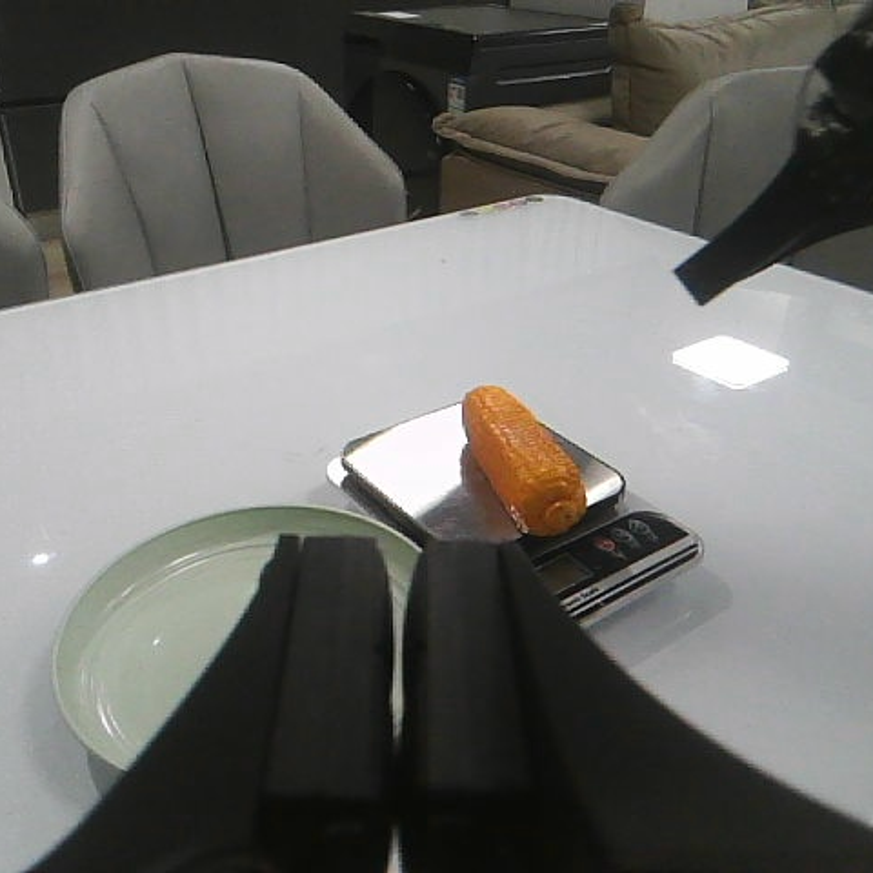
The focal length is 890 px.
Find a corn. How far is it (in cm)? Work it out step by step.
Pixel: (537, 482)
Edge pixels: (489, 480), (553, 438)
Apparent size = √((553 - 489)² + (480 - 438)²) = 77 px
Real size ≈ 4.4 cm
Distance from the camera = focal length · real size / apparent size = 890 · 4.4 / 77 = 50.9 cm
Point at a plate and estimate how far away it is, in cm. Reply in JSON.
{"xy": [157, 613], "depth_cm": 47.8}
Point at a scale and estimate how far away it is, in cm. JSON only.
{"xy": [411, 471], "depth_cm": 54.9}
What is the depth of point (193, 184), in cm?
124.1
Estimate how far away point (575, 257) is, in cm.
99.5
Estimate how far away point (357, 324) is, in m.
0.83
